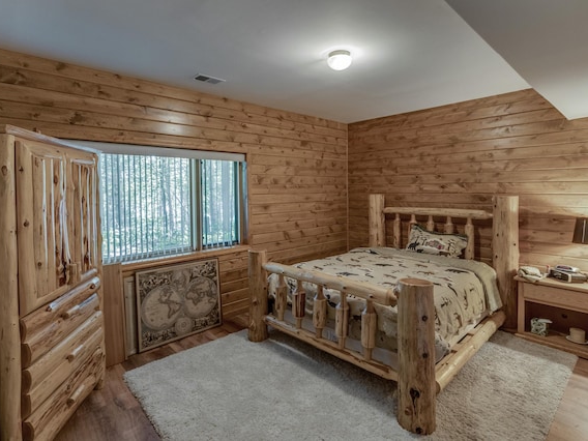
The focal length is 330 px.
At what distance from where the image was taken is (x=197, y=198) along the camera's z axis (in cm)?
340

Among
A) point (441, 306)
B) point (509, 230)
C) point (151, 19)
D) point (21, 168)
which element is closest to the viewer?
point (21, 168)

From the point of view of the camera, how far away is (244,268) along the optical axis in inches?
149

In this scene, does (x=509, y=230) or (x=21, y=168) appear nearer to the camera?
(x=21, y=168)

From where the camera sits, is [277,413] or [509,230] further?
[509,230]

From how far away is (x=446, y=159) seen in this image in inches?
154

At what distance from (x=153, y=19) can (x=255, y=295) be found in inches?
87.4

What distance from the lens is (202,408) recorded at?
2097 mm

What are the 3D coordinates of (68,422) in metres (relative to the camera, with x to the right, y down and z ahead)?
(-1.40, 1.26, 1.98)

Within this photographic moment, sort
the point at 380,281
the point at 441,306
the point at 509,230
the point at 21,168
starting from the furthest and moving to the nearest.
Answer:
the point at 509,230, the point at 380,281, the point at 441,306, the point at 21,168

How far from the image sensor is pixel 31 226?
159 centimetres

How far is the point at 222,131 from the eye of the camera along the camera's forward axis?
3467 mm

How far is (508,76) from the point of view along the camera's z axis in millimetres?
2893

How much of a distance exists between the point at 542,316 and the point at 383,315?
7.27ft

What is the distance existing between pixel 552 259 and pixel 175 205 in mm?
3724

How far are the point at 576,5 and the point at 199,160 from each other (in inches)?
117

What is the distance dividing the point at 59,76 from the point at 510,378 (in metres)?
4.08

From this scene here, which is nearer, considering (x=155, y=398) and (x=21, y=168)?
(x=21, y=168)

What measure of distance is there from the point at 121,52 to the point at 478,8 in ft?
7.45

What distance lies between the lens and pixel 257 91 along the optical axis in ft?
10.8

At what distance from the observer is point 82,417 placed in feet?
6.66

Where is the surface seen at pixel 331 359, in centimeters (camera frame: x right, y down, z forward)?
(31, 114, 270)

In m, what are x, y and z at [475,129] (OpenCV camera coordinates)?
(1.99, -0.99, 3.65)
